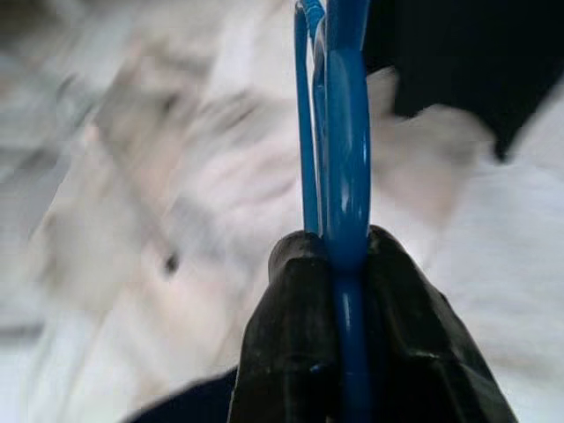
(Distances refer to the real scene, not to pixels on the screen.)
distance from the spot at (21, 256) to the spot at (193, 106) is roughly 58 centimeters
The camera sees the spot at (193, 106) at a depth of 89 centimeters.
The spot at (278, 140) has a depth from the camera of 82 centimeters.
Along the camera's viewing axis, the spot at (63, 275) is 85 centimeters out.
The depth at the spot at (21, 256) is 89 centimeters.
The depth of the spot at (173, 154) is 87 centimeters.
